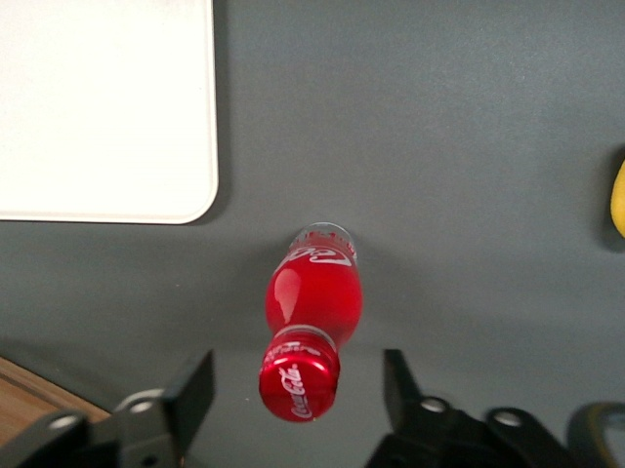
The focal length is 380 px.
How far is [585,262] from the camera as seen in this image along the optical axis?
0.971 ft

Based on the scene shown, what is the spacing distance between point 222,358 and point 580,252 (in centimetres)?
30.6

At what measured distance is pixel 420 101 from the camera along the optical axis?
0.908ft

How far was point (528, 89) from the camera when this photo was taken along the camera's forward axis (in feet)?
0.893

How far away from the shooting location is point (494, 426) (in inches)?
3.64

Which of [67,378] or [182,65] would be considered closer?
[182,65]

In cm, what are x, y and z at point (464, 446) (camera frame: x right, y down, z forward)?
(3.7, 5.3, 9.3)

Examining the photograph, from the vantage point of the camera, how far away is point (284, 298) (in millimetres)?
171

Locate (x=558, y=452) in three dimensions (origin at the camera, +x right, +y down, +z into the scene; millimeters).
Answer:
(53, 48, 82)

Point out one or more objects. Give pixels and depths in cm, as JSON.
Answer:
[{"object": "coke bottle", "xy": [312, 303], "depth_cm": 16.3}, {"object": "tray", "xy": [107, 117], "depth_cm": 28.4}]

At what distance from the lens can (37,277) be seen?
0.315 metres

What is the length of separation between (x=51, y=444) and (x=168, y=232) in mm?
228

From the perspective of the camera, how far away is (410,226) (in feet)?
0.969

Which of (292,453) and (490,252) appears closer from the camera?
(490,252)

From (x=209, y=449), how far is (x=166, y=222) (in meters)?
0.214

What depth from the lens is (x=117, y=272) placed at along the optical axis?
1.021ft

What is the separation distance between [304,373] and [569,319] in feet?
0.922

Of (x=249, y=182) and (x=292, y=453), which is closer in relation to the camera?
(x=249, y=182)
